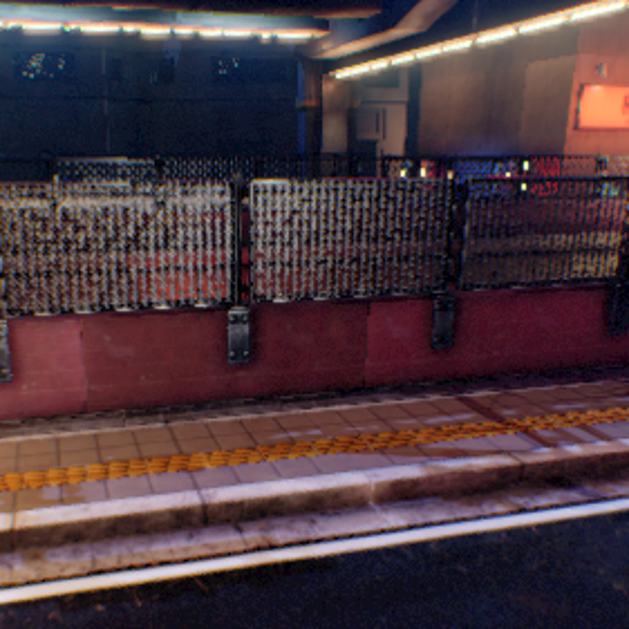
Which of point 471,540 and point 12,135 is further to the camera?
point 12,135

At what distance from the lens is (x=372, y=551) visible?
5.09 metres

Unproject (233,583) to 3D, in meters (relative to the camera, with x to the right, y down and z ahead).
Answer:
(-0.55, 1.81, 4.61)

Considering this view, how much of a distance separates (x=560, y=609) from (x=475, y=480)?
1.63m

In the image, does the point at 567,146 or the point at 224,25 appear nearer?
the point at 567,146

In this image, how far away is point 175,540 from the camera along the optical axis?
506 centimetres

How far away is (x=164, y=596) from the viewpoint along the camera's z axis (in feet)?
14.5

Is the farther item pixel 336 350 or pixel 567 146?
pixel 567 146

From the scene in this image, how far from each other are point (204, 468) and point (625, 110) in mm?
29728

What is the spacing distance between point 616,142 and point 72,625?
31.6 meters

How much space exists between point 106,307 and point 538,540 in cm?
418

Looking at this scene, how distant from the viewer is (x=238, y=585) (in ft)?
15.0

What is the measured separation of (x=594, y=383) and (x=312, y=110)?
3433 cm

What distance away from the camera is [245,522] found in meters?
5.37

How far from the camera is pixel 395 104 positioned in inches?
2123

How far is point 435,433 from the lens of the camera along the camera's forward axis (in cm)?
682

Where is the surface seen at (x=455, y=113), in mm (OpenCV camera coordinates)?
(6735, -9785, 37608)

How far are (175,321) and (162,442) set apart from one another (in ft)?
4.23

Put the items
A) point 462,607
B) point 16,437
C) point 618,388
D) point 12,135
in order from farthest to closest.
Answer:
1. point 12,135
2. point 618,388
3. point 16,437
4. point 462,607

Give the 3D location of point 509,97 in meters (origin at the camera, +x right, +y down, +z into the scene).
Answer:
(8.30, -9.33, 33.58)

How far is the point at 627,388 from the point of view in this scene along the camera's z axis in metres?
8.37

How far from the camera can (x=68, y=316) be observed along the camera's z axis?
6.74 m

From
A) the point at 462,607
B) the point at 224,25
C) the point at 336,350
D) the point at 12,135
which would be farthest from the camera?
the point at 12,135
